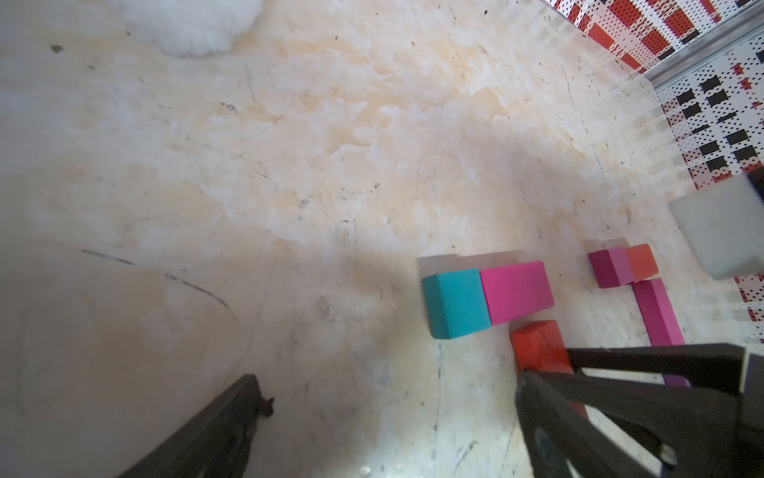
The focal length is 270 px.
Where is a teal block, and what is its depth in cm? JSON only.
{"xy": [455, 296], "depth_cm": 13.6}
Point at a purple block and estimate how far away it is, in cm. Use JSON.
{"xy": [614, 273], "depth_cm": 22.2}
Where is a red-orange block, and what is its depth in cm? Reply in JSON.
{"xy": [640, 257], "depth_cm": 25.0}
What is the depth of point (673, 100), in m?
0.56
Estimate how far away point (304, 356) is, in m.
0.11
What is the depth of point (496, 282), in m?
0.15
